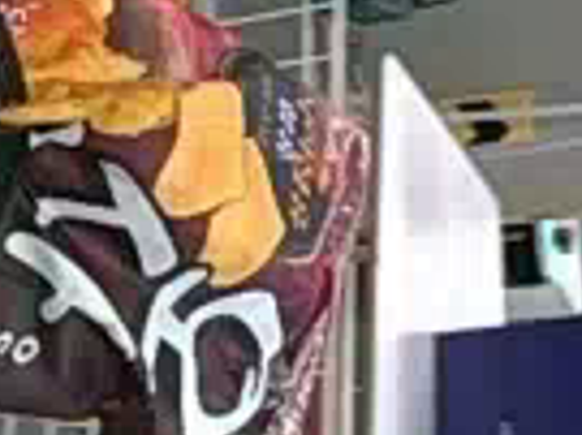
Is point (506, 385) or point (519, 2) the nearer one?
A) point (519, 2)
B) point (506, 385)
B
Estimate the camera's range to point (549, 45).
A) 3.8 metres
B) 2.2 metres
B
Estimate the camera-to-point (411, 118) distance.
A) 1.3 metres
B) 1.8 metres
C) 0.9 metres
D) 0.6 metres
A
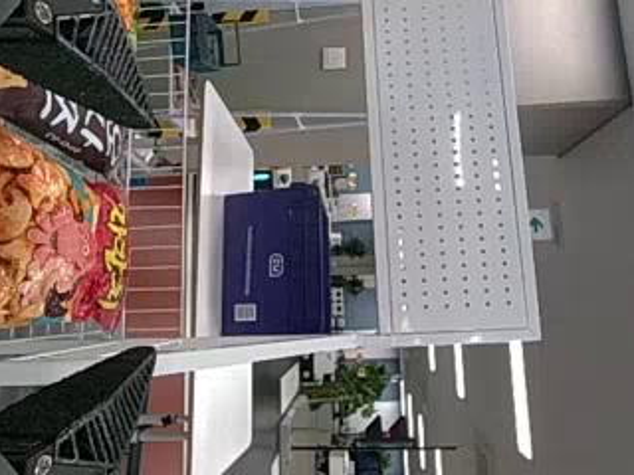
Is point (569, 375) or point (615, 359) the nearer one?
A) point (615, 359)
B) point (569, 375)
A
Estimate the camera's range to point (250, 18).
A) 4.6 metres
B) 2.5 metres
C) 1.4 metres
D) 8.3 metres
B
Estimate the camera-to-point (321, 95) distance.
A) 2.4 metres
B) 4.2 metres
A
